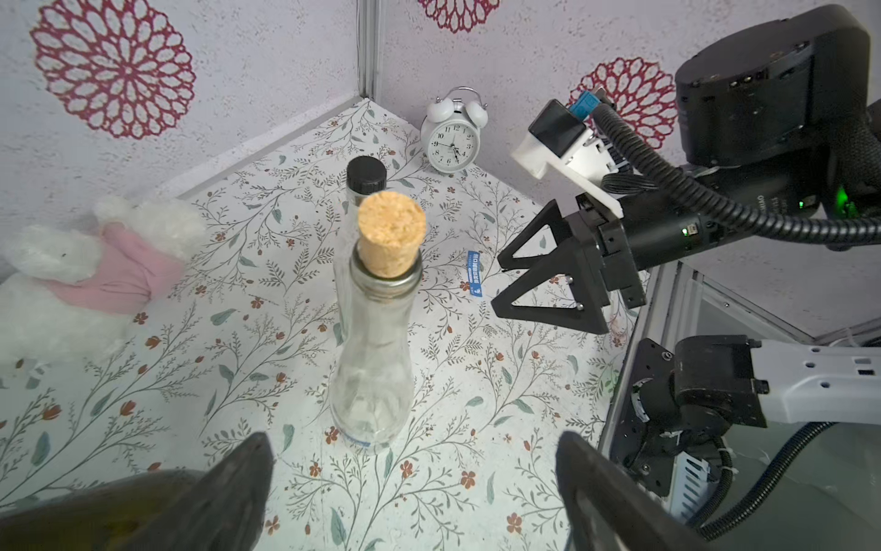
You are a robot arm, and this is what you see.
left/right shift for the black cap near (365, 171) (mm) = left by 39
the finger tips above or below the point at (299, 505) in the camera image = above
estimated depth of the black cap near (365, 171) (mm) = 220
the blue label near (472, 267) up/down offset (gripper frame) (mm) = down by 137
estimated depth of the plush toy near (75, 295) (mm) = 302
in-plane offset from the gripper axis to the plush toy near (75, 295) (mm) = left by 339, down by 68
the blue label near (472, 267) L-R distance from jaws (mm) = right by 89
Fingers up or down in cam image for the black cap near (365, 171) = up
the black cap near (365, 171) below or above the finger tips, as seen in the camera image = above
